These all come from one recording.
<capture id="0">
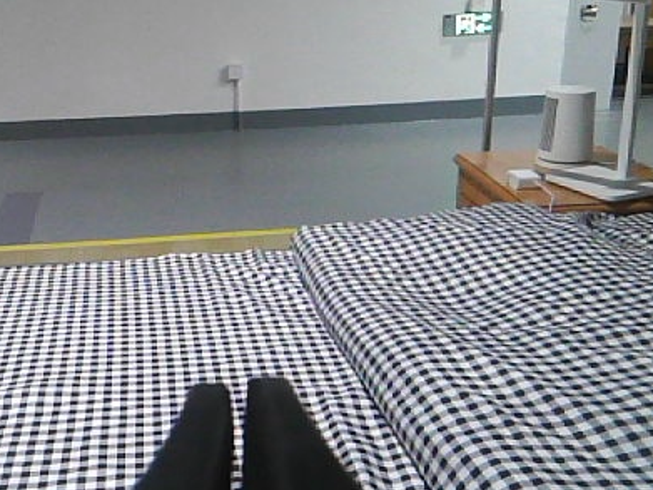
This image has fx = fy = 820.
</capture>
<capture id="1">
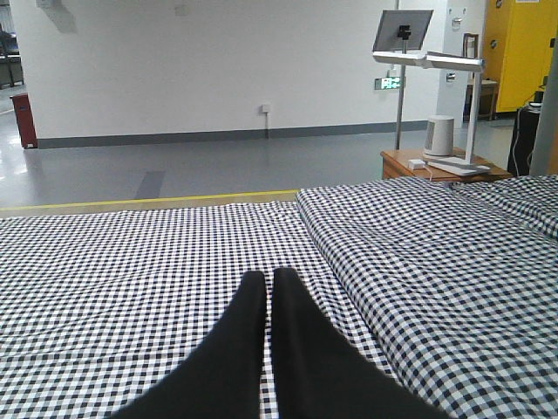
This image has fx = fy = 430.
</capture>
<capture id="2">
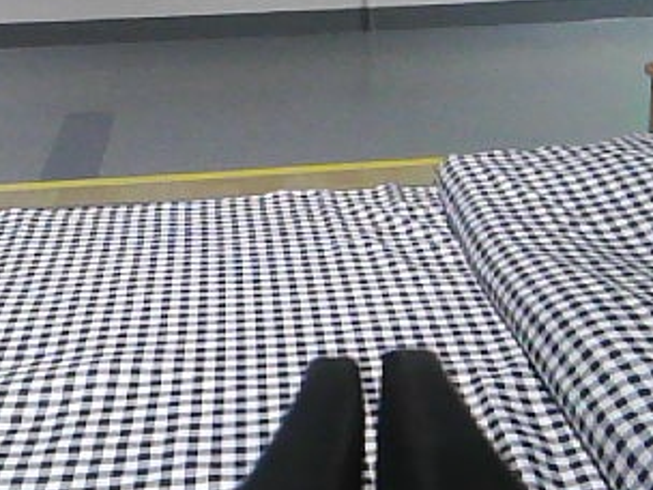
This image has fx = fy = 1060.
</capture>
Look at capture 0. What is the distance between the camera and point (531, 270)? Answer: Close to 1.23 m.
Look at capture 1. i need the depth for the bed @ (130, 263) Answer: 1.11 m.
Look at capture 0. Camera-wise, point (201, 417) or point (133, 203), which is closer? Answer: Going with point (201, 417).
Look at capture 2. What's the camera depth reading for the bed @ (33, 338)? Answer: Approximately 1.14 m.
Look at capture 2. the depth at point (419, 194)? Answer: Maybe 1.48 m.
